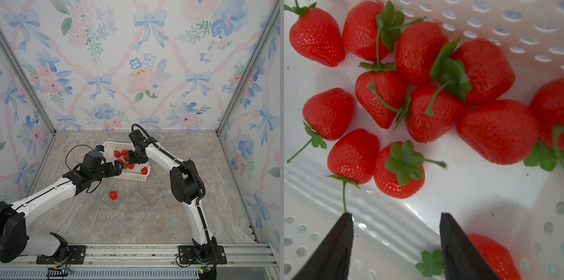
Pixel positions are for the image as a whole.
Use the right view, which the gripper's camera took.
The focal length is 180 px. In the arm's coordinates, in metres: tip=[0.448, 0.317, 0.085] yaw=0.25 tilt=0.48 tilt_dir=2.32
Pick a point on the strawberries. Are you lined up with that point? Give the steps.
Strawberries: at (384, 99)
Going straight down, the gripper lands at: (412, 194)
Error right in the image: about -0.019 m
Error up in the image: about 0.064 m
Image right, in the arm's axes = (cos(yaw), sin(yaw)) = (cos(0.25), sin(0.25)) = (0.969, 0.247)
Image up, in the arm's axes = (-sin(yaw), cos(yaw)) = (-0.247, 0.969)
Move = error right * image right + error up * image up = -0.019 * (0.969, 0.247) + 0.064 * (-0.247, 0.969) = (-0.034, 0.057) m
Goal = tip + move = (0.448, 0.317) + (-0.034, 0.057) = (0.414, 0.374) m
Length of the move = sqrt((-0.034)^2 + 0.057^2) = 0.066 m
Lined up (within 0.02 m)? 0.066 >= 0.02, so no
